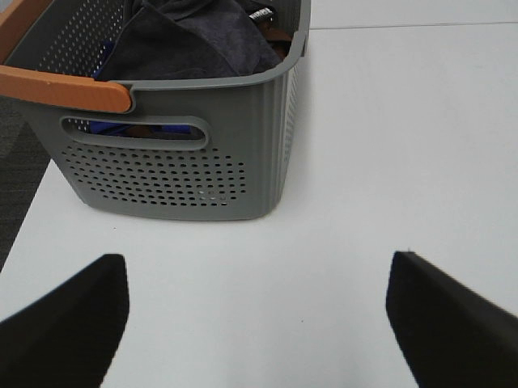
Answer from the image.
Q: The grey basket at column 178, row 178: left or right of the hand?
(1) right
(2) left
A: 2
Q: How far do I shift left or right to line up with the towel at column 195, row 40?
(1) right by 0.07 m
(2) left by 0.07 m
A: 2
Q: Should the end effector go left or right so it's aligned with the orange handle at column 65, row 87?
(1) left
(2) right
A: 1
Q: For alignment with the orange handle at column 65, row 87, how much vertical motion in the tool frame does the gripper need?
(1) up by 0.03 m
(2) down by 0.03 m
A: 1
